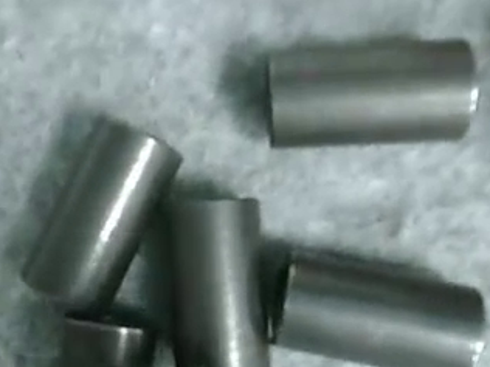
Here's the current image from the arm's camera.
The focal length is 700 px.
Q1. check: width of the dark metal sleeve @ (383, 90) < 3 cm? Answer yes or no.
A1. Yes.

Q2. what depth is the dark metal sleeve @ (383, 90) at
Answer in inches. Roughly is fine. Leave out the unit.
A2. 5

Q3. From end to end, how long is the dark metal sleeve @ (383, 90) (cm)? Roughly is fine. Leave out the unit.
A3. 3

